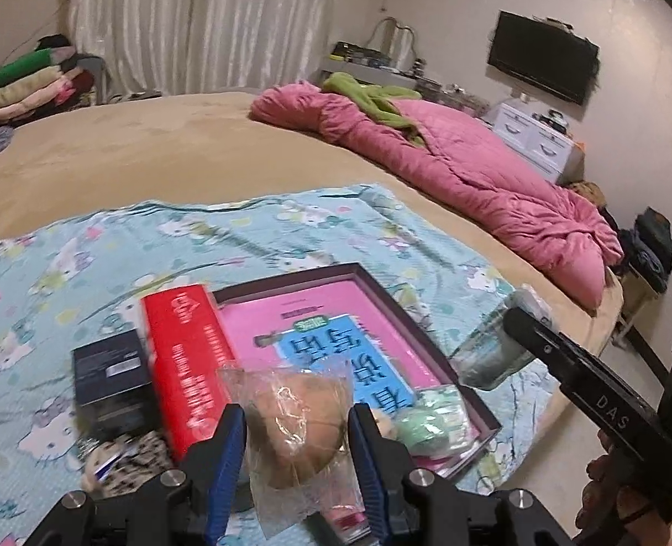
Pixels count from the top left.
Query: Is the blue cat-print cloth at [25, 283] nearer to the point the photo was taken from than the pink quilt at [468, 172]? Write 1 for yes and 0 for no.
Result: 1
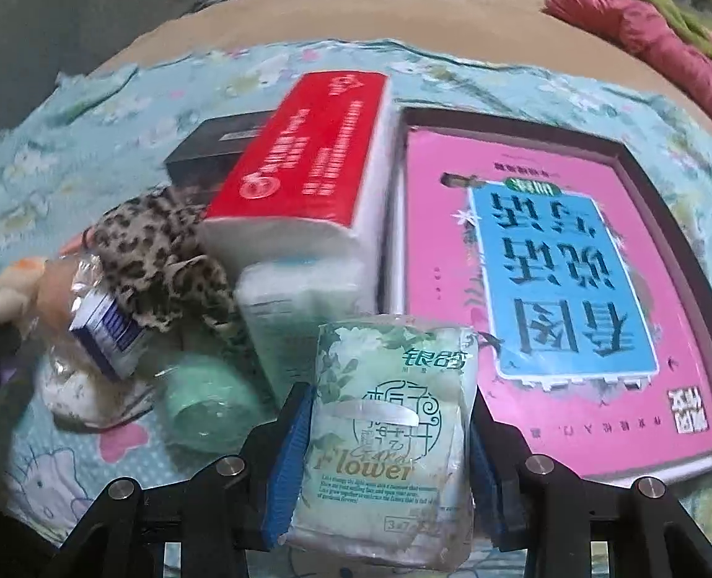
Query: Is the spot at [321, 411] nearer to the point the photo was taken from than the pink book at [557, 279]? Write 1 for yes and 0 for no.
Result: 1
